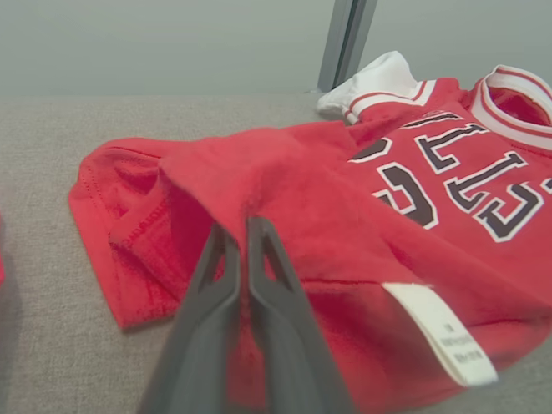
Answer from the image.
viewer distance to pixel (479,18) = 66.3 centimeters
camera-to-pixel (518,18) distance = 67.6 centimeters
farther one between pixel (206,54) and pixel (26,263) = pixel (206,54)
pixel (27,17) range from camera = 50.6 centimeters
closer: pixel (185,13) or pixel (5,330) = pixel (5,330)
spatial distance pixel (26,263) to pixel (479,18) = 73.3 centimeters
